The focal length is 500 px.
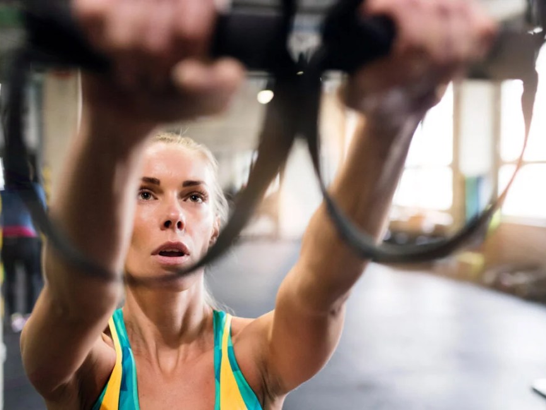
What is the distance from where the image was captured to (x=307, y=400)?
3124 mm

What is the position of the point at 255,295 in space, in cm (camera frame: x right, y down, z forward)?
(-20, 104, 574)

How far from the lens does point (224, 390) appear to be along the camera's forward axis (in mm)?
1116

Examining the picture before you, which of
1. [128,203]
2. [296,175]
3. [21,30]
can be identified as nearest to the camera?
[21,30]

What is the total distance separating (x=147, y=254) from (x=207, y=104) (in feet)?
2.18

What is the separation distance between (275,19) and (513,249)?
7284 mm

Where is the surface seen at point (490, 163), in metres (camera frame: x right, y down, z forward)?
(3.08, -0.58, 6.93)

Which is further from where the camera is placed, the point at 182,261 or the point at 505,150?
the point at 505,150

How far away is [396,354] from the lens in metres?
3.87

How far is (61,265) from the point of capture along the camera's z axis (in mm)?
625

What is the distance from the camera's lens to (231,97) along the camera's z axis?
435 millimetres

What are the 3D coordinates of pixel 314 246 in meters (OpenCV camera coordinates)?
(0.07, 0.07, 0.80)

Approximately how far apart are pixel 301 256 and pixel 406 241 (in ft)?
23.8

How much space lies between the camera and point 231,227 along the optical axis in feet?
1.54

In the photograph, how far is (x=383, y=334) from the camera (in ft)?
14.3

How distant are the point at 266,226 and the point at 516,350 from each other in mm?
6602

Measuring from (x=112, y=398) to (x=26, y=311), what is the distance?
176 inches

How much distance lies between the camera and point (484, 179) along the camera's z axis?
6.92 metres

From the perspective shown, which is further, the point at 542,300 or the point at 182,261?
the point at 542,300

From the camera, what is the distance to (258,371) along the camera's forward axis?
1148 mm

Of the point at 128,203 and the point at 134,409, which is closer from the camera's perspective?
the point at 128,203

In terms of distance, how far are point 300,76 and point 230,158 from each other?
534 cm

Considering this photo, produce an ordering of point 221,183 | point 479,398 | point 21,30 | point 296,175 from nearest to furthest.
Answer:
point 21,30
point 296,175
point 221,183
point 479,398
